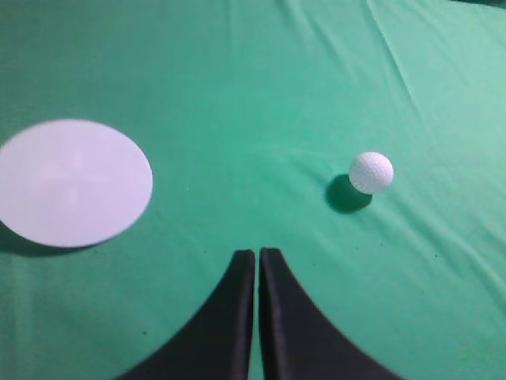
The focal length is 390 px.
The straight-line distance between the gripper tips and the ball seen at [371, 170] is 26 centimeters.
To bring the tool in line with the white round plate seen at [76, 178], nudge it left.
In camera coordinates, the white round plate seen at [76, 178] has a depth of 32 centimeters.
